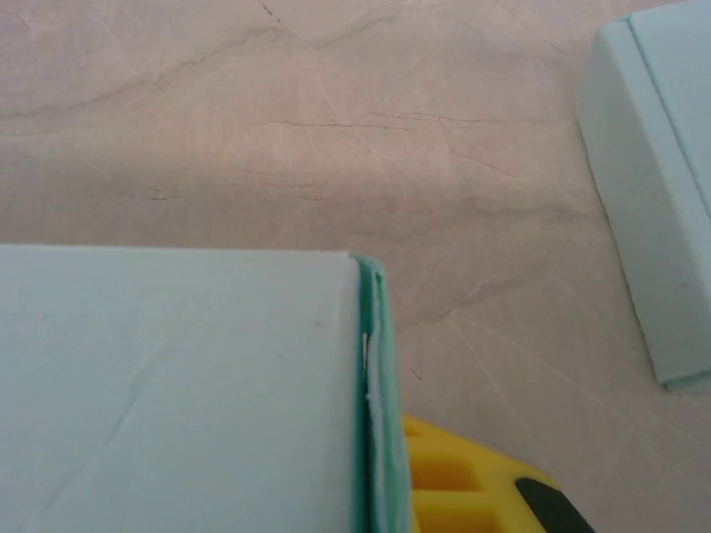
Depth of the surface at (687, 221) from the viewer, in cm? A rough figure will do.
10 cm
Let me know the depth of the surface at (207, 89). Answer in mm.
214 mm
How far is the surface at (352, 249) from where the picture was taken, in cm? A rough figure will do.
17 cm
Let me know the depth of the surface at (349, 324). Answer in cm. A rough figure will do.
7 cm
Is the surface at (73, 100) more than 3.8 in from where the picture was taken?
yes
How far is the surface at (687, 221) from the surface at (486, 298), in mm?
60 mm
